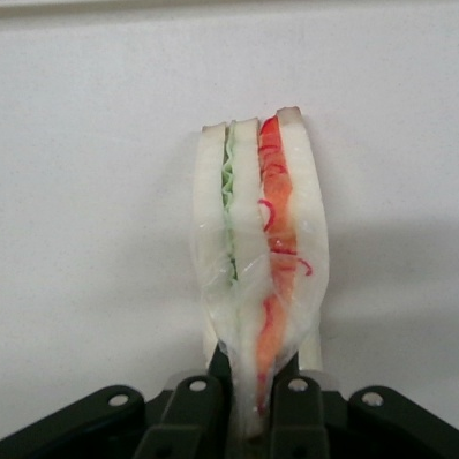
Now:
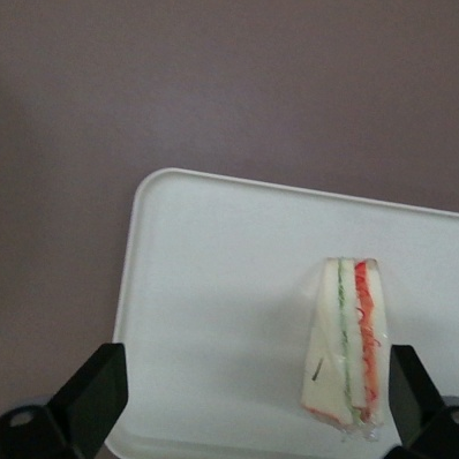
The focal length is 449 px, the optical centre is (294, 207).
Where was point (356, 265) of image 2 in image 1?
[261, 127]
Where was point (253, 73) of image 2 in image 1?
out of view
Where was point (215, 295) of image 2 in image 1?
[11, 247]
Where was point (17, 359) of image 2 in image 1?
out of view
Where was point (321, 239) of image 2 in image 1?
[180, 93]
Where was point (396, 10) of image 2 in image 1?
out of view
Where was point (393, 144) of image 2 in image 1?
out of view
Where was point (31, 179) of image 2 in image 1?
out of view
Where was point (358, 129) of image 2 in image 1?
out of view
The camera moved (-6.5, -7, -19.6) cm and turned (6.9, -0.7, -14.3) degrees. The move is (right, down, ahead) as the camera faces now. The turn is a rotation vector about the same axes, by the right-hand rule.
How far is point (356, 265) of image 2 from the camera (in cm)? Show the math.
Match in image 1: (261, 127)
Lens distortion: small
Corrected for the turn = (261, 127) rotated by (-6.9, 0.7, 14.3) degrees = (281, 176)
Parallax in y = 176 - 265 = -89 px
Pixels from centre = 176 - 207 = -31 px
Depth = (focal length * move down - pixels from centre * move ahead) / parallax = (449 * (-7) - (-31) * (-19.6)) / (-89) = (-3143 - 607.6) / (-89) = -3750.6 / (-89) = 42.1 cm
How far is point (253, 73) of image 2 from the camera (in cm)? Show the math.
Match in image 1: out of view, so can't triangulate
Depth ≈ 41.2 cm
